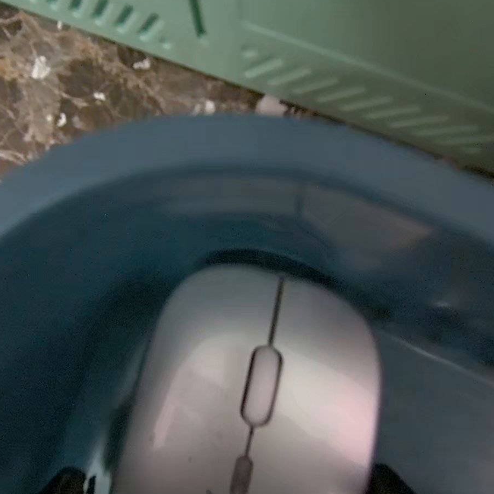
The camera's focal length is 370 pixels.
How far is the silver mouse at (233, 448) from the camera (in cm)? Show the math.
Actual size ≈ 5.3 cm
Edge pixels: (129, 428), (368, 474)
Size in pixels = √((368 - 129)² + (474 - 428)²) = 243 px
Depth = focal length · actual size / size in pixels = 370 · 5.3 / 243 = 8.1 cm
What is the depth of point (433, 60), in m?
0.065
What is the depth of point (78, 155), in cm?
4.2
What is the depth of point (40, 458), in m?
0.087
